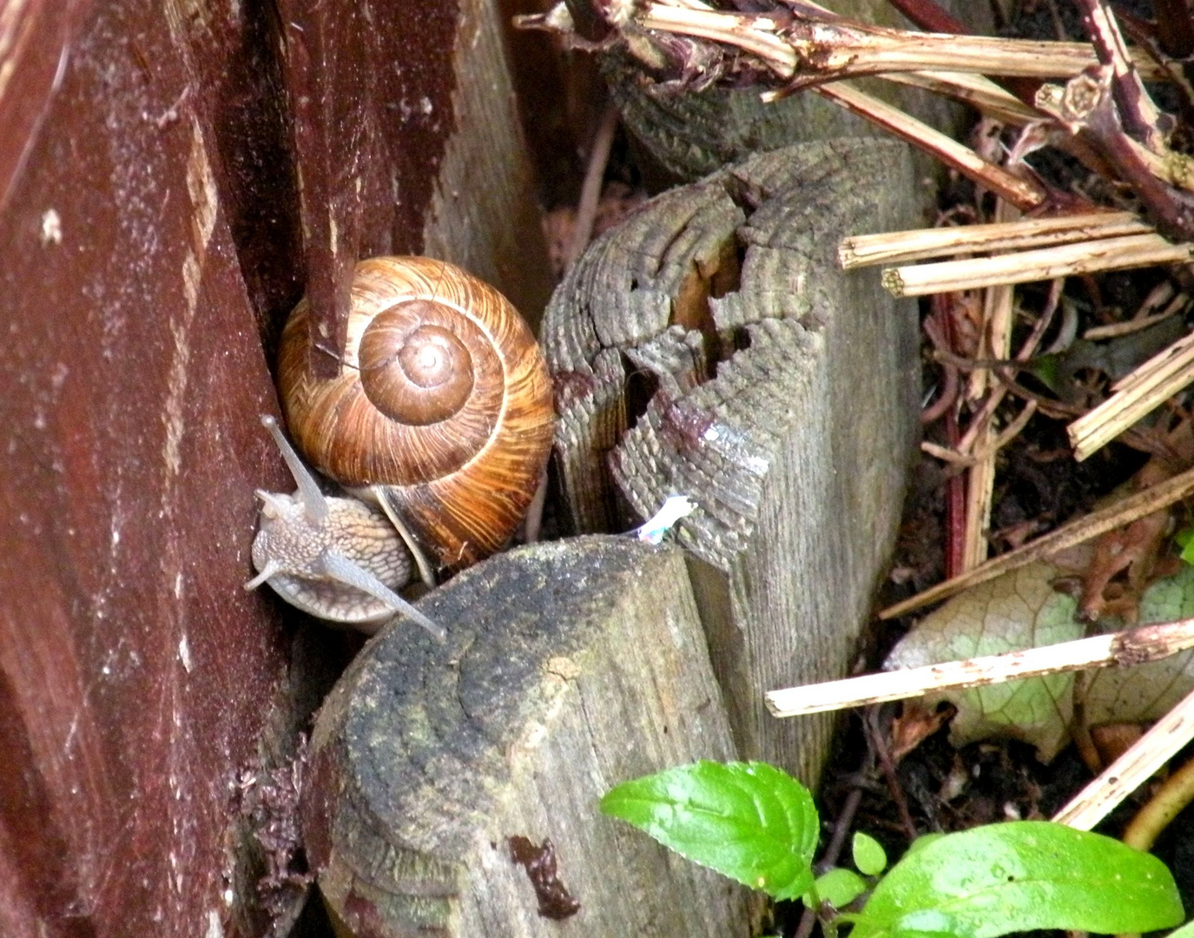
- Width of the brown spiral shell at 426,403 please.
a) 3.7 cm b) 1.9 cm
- a)
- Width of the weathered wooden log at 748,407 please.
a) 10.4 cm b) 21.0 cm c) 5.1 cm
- c)
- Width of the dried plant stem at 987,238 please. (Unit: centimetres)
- 0.4 cm
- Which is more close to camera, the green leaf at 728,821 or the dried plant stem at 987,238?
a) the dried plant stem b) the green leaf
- b)
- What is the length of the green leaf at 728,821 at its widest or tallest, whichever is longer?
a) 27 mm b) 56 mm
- a)
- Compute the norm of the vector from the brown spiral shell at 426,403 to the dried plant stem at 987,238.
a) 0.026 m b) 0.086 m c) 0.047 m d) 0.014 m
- b)
